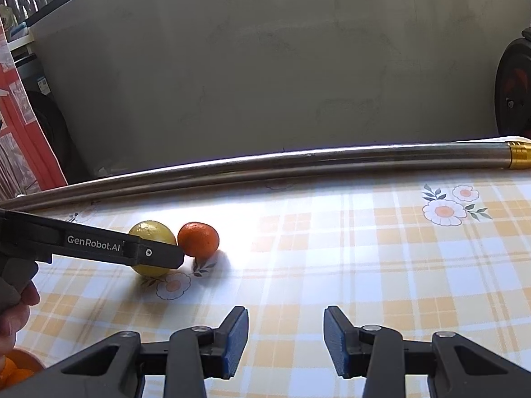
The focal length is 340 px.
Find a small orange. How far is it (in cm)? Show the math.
Position in the image: (199, 241)
Edges: (179, 230), (217, 249)
Size in the image = √((217 - 179)² + (249 - 230)²) = 42 px
Physical size ≈ 3.5 cm
Distance from the camera = focal length × physical size / size in the image = 340 × 3.5 / 42 = 28.3 cm
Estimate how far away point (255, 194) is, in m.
0.35
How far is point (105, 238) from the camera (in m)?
0.18
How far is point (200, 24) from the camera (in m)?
1.11
